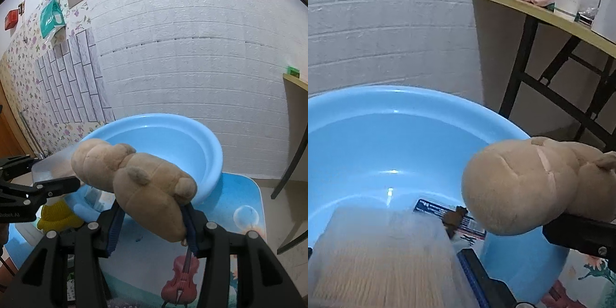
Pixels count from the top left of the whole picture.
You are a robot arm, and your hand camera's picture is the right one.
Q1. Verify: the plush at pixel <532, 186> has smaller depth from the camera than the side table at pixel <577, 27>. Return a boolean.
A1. True

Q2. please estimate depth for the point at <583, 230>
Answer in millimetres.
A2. About 137 millimetres.

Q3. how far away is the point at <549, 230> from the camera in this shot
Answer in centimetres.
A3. It's about 14.7 centimetres away.

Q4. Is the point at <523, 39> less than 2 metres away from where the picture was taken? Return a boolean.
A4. True

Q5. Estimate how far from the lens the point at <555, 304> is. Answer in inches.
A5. I'd say 9.1 inches.

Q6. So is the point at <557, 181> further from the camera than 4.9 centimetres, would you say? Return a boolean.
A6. True

